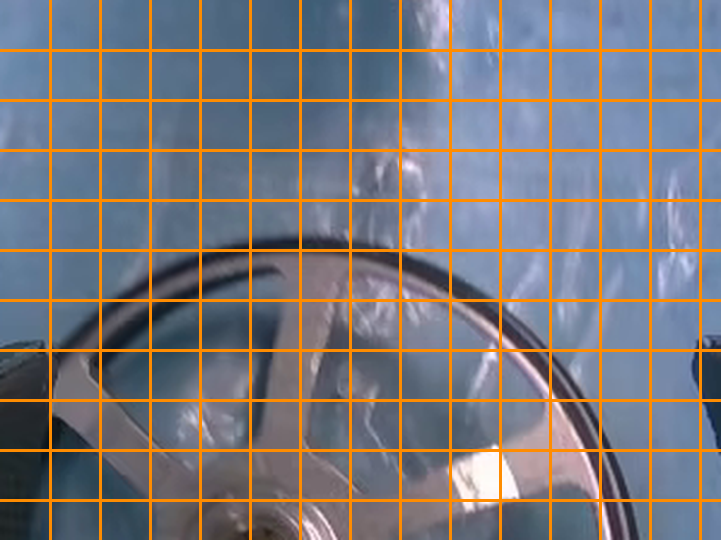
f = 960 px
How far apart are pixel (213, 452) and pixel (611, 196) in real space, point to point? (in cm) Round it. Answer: Around 8 centimetres.
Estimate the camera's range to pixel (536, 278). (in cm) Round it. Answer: Roughly 16 centimetres.
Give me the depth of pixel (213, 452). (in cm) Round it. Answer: Pixel (213, 452) sits about 14 centimetres away.
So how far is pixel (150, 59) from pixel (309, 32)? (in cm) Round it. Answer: My estimate is 3 centimetres.
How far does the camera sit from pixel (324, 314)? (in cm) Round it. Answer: Approximately 13 centimetres.
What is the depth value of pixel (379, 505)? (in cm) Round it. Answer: I'd say 12 centimetres.
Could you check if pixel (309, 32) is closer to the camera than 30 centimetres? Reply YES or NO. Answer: YES
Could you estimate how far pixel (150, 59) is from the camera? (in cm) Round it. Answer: Estimated at 16 centimetres.
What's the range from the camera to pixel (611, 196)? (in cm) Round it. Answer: The camera is 16 centimetres from pixel (611, 196).
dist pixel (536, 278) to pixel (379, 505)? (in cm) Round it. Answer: Estimated: 5 centimetres.
